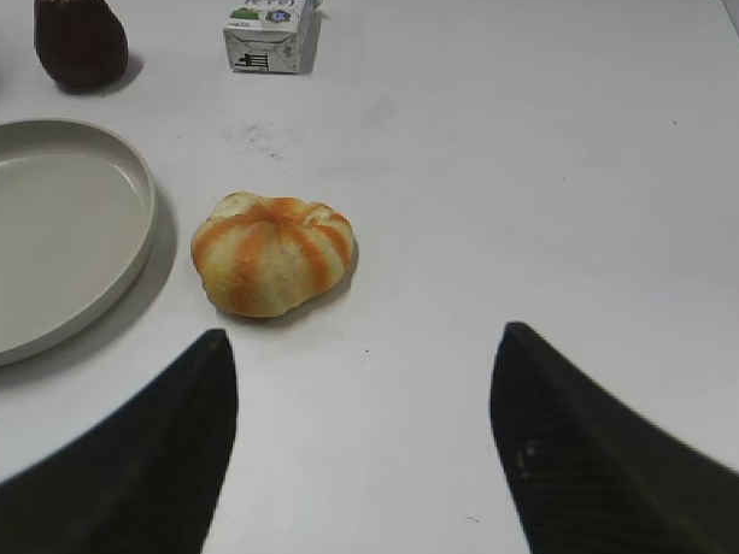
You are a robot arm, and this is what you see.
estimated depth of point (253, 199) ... 403 mm
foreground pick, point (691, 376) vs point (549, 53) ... point (691, 376)
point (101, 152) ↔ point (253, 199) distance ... 158 mm
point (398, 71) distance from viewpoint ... 550 mm
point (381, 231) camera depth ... 436 mm
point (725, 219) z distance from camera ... 428 mm
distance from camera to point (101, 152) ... 473 mm
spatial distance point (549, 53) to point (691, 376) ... 338 mm
